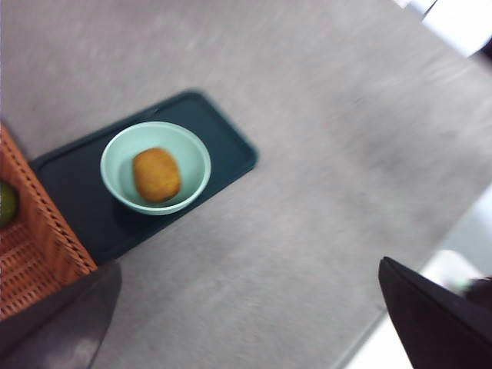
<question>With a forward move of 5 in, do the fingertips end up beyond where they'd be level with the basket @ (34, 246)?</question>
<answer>no</answer>
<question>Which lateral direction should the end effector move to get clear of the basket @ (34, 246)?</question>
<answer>right</answer>
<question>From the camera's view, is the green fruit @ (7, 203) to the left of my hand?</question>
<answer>yes</answer>
